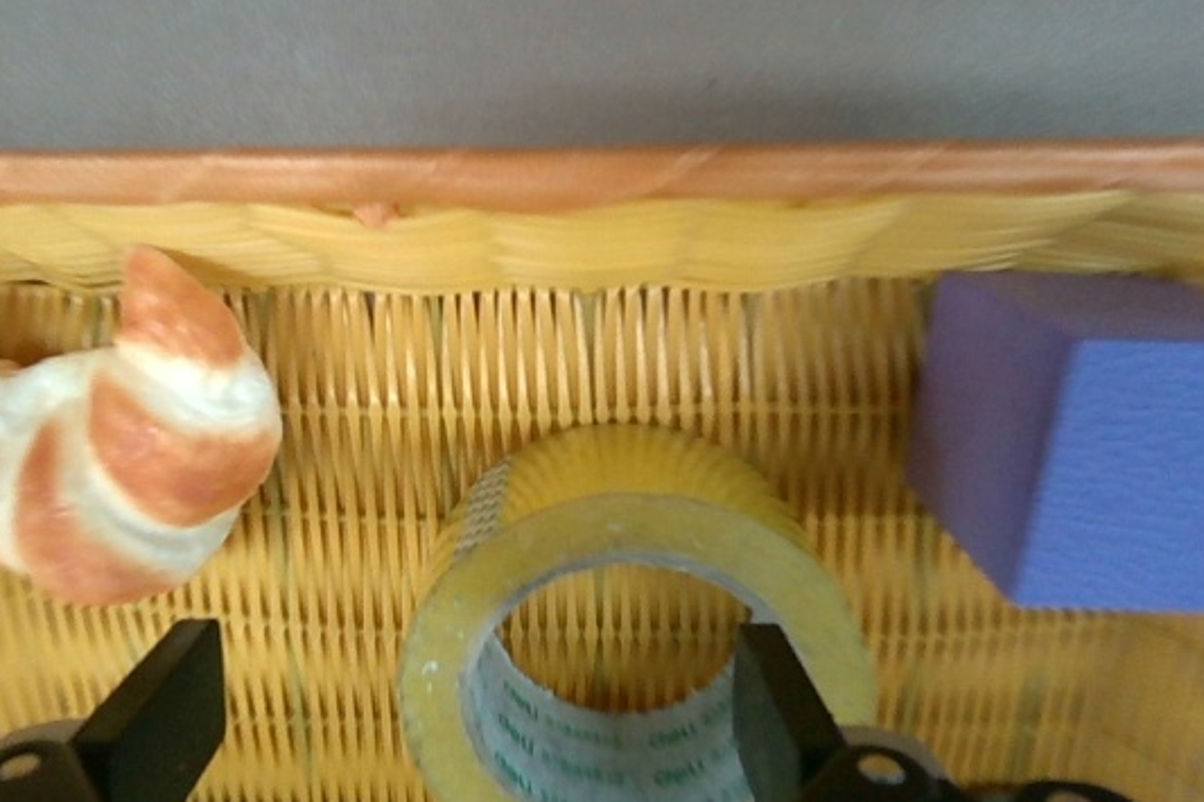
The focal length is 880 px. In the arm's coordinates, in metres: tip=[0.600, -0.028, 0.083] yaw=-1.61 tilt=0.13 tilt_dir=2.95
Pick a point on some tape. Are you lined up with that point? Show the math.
Tape: at (640, 663)
Where the gripper would land: (492, 577)
Gap right in the image ≈ 0.039 m
Gap up in the image ≈ -0.055 m
Image right, in the arm's axes = (cos(yaw), sin(yaw)) = (cos(-1.61), sin(-1.61)) = (-0.039, -0.999)
Image up, in the arm's axes = (-sin(yaw), cos(yaw)) = (0.999, -0.039)
Move = gap right · image right + gap up · image up = 0.039 · (-0.039, -0.999) + (-0.055) · (0.999, -0.039) = (-0.056, -0.037) m
New position = tip + move = (0.600, -0.028) + (-0.056, -0.037) = (0.544, -0.065) m
Distance to move = √((-0.056)² + (-0.037)²) = 0.067 m
Lined up (within 0.02 m)? 0.067 ≥ 0.02, so no
